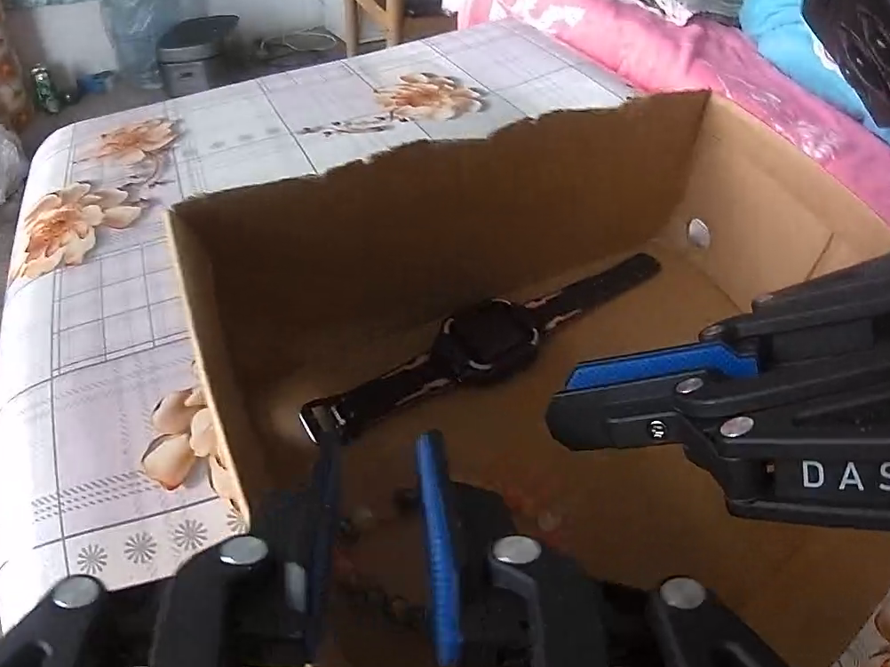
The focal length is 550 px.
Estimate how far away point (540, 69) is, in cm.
49.6
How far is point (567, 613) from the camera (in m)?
0.06
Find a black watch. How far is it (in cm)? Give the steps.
Pixel: (488, 340)
Edges: (466, 308), (496, 382)
Apparent span = sqrt((496 - 466)^2 + (382 - 308)^2) = 80 px
Actual span: about 4.0 cm
Depth = focal length * actual span / apparent span = 550 * 4.0 / 80 = 27.5 cm
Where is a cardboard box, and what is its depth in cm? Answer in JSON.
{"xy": [314, 284], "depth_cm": 23.7}
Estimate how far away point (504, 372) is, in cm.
25.8
